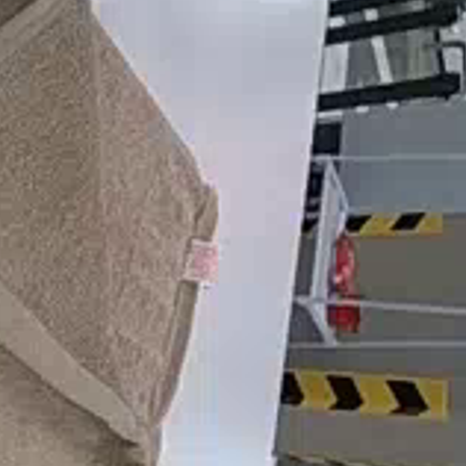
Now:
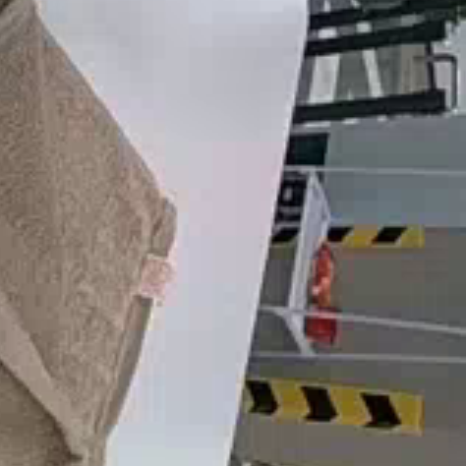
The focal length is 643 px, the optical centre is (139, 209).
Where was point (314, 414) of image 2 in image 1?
[340, 403]
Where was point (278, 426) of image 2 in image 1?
[304, 417]
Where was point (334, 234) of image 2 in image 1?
[353, 223]
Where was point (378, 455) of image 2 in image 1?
[405, 443]
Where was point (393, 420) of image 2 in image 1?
[420, 406]
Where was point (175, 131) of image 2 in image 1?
[211, 118]
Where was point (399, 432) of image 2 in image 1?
[426, 418]
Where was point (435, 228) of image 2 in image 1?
[453, 214]
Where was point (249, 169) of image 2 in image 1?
[279, 155]
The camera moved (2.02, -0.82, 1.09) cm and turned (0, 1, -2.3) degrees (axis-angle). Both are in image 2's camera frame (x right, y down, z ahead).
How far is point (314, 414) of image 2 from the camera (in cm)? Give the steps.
In image 1: (340, 403)
Lens distortion: small
Corrected for the turn = (340, 403) rotated by (0, -1, 2.3) degrees = (320, 410)
Parallax in x = 320 - 314 = 6 px, too small to triangulate
Depth by eye ~ 205.8 cm
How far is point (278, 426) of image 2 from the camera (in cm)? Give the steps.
In image 1: (304, 417)
Lens distortion: small
Corrected for the turn = (304, 417) rotated by (0, -1, 2.3) degrees = (284, 422)
Parallax in x = 284 - 278 = 6 px, too small to triangulate
Depth by eye ~ 223.2 cm
